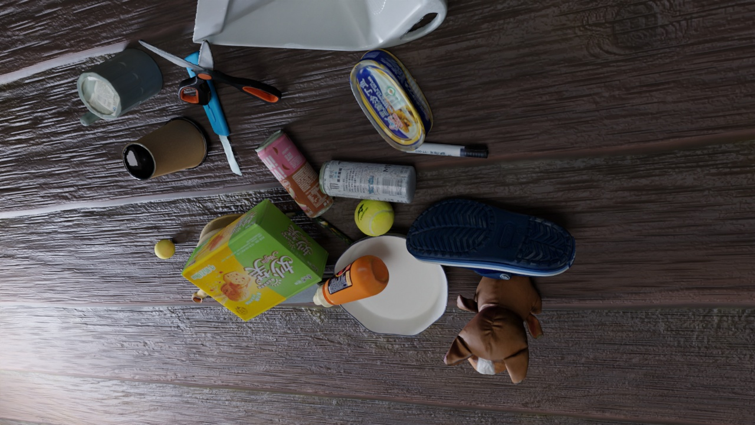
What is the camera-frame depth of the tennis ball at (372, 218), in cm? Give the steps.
Opposite edges: (354, 218), (394, 218)
True size across the view ≈ 6.5 cm
Size in pixels = 394 - 354 = 40 px
Focal length ≈ 540 px
Depth = focal length · true size / size in pixels = 540 · 6.5 / 40 = 87.8 cm
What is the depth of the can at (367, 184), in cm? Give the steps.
Opposite edges: (318, 176), (415, 185)
True size across the view ≈ 15.3 cm
Size in pixels = √((415 - 318)² + (185 - 176)²) = 97 px
Depth = focal length · true size / size in pixels = 540 · 15.3 / 97 = 85.2 cm
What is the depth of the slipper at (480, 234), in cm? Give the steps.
Opposite edges: (413, 222), (573, 261)
True size across the view ≈ 25.4 cm
Size in pixels = √((573 - 413)² + (261 - 222)²) = 165 px
Depth = focal length · true size / size in pixels = 540 · 25.4 / 165 = 83.1 cm
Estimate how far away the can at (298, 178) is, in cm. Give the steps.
Opposite edges: (267, 138), (326, 211)
True size across the view ≈ 15.4 cm
Size in pixels = √((326 - 267)² + (211 - 138)²) = 94 px
Depth = focal length · true size / size in pixels = 540 · 15.4 / 94 = 88.5 cm
